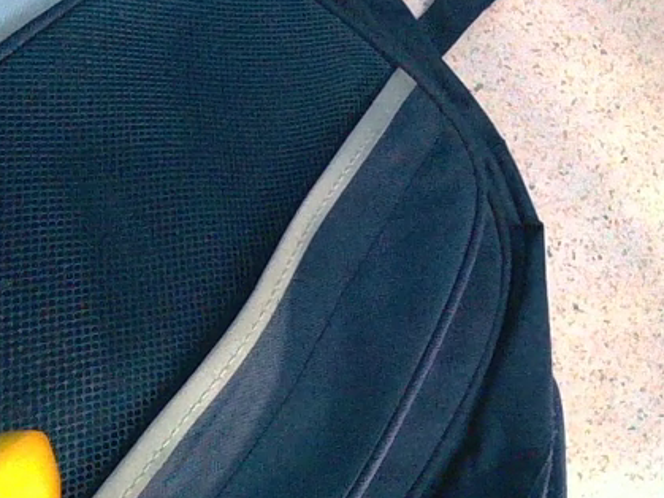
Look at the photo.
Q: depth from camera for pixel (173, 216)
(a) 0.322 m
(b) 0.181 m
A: b
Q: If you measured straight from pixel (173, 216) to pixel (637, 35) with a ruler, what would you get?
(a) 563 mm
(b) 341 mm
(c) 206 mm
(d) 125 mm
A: b
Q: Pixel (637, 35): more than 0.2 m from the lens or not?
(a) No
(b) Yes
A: b
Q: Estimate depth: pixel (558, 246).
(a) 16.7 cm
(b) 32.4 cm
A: b
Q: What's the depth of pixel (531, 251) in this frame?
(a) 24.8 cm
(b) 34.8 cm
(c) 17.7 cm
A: a
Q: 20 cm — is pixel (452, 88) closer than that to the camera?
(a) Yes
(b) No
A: b
